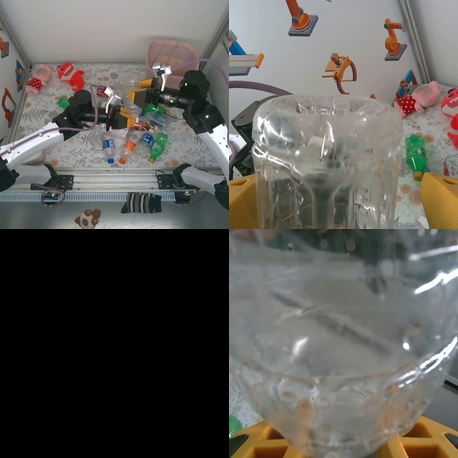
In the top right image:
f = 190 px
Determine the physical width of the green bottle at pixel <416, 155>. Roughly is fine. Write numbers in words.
six centimetres
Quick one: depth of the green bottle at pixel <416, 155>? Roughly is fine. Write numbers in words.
fifty-six centimetres
